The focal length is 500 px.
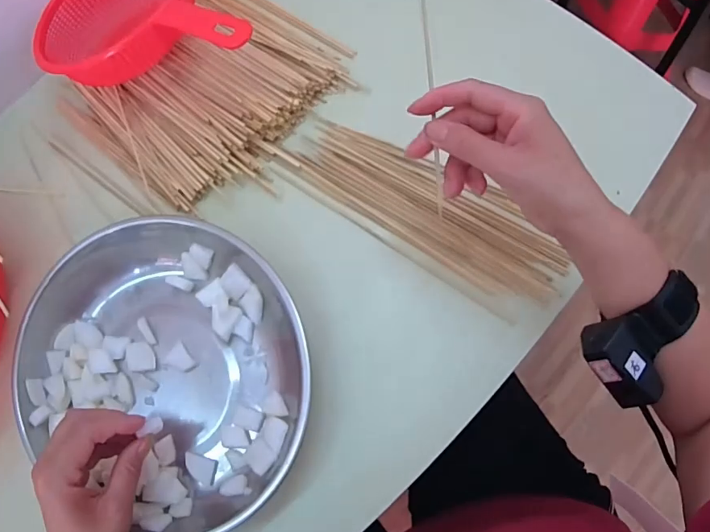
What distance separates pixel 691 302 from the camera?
0.28 metres

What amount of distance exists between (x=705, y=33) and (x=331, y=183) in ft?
6.66

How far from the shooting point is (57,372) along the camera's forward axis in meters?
0.35

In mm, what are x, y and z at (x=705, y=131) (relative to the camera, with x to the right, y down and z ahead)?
(1213, -443, 1360)

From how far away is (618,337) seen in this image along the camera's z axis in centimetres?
26.9

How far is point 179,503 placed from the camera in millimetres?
320

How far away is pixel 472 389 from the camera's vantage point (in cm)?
35.4

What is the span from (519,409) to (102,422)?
547mm

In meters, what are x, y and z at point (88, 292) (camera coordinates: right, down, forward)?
(-0.219, 0.026, 0.366)

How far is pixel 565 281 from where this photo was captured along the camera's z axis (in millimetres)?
385

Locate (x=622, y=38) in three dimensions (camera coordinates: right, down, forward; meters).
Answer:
(0.780, -0.656, 1.186)

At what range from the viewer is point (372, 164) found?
1.387 feet

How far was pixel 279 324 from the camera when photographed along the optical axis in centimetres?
35.7

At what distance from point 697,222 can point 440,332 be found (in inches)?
50.17

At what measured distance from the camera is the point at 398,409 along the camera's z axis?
1.154 feet
